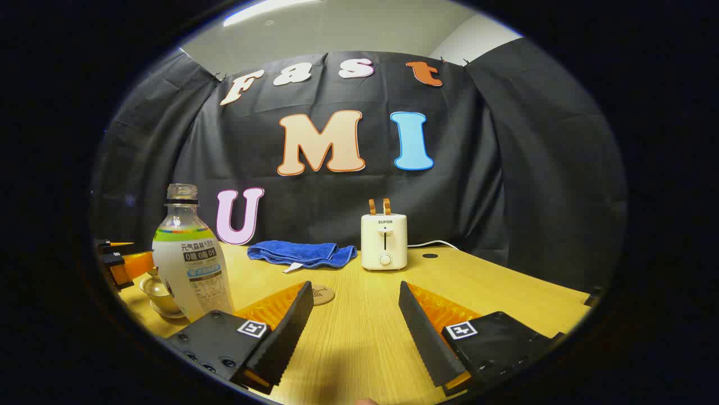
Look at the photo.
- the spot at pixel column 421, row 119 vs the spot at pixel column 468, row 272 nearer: The spot at pixel column 468, row 272.
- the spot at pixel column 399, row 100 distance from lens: 626 millimetres.
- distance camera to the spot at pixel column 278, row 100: 655 millimetres.
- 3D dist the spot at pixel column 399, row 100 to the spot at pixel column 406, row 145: 250 millimetres.
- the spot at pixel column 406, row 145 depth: 619 millimetres.
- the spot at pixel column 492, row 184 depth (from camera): 590 millimetres.
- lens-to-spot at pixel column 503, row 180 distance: 571 millimetres.
